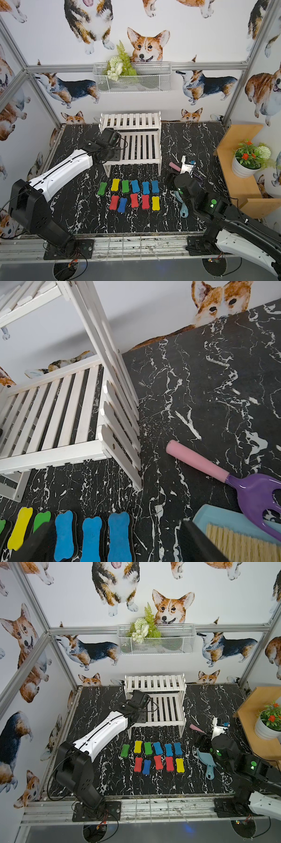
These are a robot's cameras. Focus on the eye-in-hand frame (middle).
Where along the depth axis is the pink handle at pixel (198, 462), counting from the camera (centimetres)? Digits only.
30.8
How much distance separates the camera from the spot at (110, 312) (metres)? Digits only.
0.530
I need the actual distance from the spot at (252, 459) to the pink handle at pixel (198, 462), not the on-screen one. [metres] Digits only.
0.081
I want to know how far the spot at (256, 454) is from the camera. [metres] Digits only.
0.310
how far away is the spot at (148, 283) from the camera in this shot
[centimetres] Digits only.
48.4
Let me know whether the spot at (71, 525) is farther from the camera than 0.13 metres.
yes
